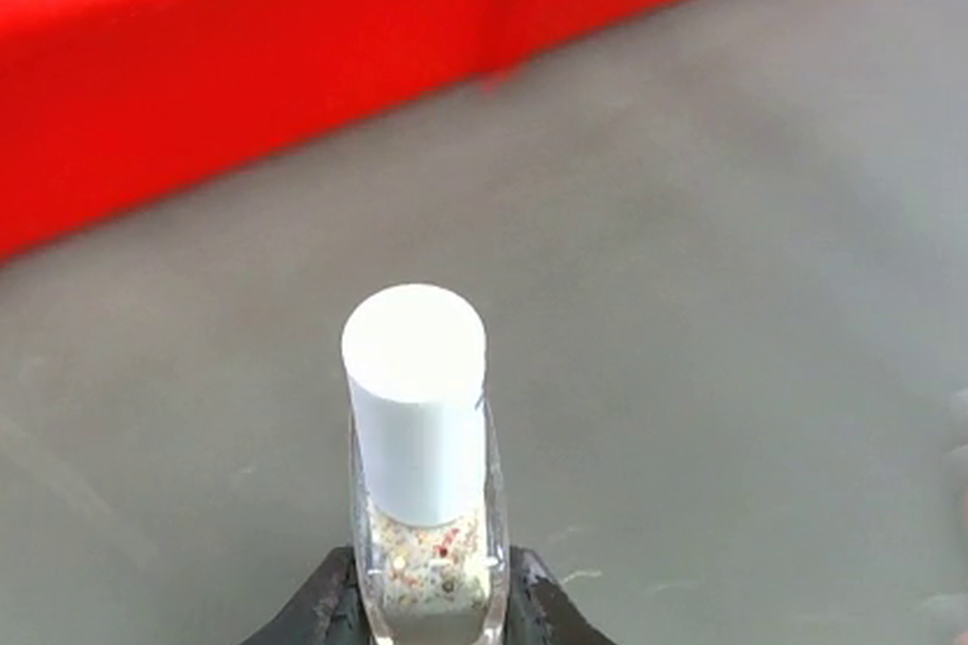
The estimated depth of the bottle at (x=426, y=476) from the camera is 0.107 m.
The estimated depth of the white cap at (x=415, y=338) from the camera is 0.098 m.
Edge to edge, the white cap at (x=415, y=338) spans 0.014 m.
